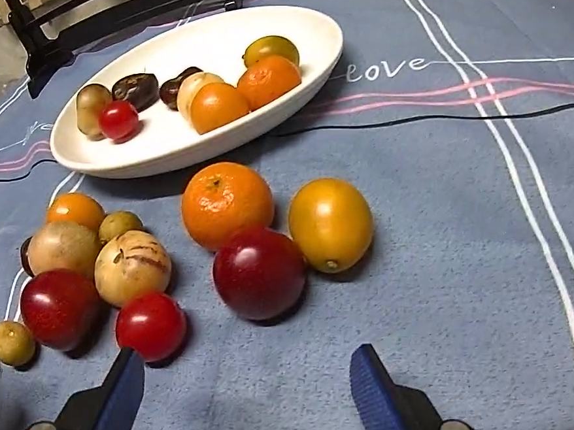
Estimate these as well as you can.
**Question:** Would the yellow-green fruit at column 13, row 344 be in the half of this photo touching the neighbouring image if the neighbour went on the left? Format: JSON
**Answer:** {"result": "yes"}

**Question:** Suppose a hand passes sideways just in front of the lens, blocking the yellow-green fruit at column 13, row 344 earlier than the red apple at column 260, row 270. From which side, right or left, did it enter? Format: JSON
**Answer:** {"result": "left"}

